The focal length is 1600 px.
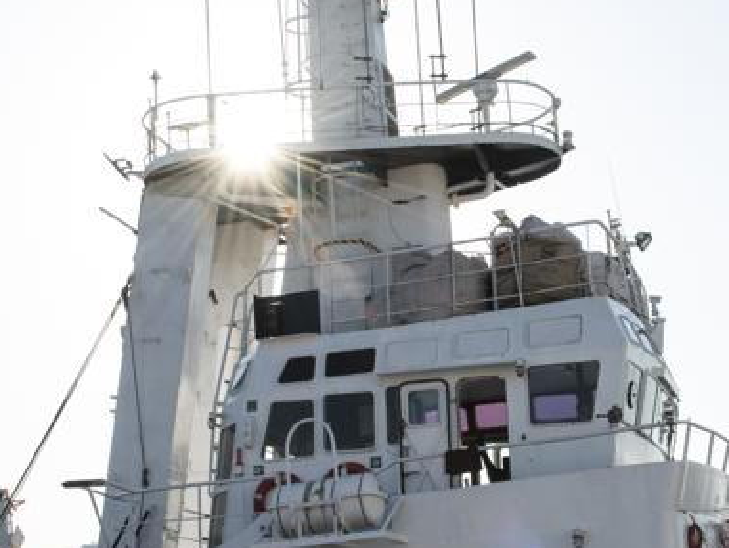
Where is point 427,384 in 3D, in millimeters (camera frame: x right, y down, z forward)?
(523, 910, 13134)

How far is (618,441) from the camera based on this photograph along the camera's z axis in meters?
12.6

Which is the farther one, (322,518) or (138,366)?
(138,366)

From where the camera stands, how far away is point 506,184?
1631cm

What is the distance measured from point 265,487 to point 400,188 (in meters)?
3.99

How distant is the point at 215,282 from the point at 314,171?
75.4 inches

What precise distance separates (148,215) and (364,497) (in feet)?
18.0

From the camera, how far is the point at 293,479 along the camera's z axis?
1288 centimetres

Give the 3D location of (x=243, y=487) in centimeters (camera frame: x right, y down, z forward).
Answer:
(-103, 182, 1357)

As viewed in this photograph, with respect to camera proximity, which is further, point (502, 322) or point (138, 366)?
point (138, 366)

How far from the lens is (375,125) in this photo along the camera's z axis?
1619 centimetres

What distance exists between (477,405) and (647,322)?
225 cm

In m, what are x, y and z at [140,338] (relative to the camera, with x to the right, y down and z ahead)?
(-2.22, 0.65, 15.93)

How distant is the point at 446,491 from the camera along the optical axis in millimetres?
12223

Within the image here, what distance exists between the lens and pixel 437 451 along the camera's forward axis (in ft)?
42.3

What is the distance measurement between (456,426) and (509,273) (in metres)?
1.53

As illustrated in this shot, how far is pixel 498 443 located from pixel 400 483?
0.85 metres

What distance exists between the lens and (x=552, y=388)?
12.8 m

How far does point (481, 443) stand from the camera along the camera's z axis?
42.0 feet

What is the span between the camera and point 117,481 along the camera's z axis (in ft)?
50.7
